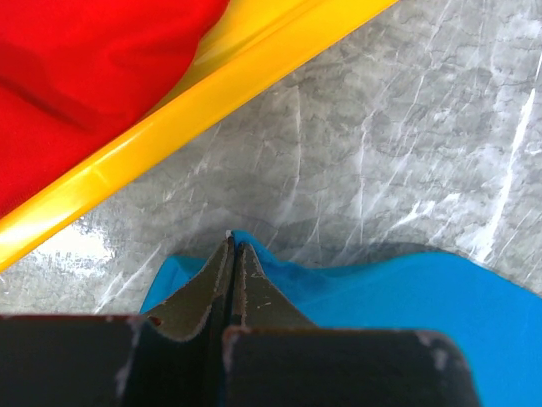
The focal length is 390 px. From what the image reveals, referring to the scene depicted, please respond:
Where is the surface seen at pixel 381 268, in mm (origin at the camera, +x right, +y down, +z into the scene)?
(58, 34, 207)

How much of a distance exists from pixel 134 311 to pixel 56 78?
0.364ft

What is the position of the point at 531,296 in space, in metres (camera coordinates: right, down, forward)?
(0.160, 0.057, 0.244)

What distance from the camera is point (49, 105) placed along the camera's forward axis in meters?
0.116

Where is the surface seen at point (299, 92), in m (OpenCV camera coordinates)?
(0.013, -0.050, 0.178)

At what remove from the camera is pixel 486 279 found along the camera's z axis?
231 mm

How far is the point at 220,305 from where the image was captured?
0.087 meters

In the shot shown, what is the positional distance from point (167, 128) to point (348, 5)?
62mm

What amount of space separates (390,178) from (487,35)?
0.083m

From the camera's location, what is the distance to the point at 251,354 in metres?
0.031

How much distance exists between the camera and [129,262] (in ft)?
0.579

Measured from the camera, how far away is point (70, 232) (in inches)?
6.56

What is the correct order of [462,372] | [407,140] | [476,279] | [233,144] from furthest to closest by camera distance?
1. [476,279]
2. [407,140]
3. [233,144]
4. [462,372]

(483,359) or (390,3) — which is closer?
(390,3)

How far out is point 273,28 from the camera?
159mm

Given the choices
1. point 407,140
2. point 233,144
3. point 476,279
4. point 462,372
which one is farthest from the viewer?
point 476,279

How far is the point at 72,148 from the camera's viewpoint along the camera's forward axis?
105mm

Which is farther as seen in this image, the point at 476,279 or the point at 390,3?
the point at 476,279

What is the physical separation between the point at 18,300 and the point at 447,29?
23.4 cm

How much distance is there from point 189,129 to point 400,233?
0.463 feet

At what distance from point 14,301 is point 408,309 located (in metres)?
0.197

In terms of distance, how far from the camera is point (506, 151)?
21.4 cm

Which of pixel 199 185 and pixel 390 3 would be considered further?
pixel 199 185
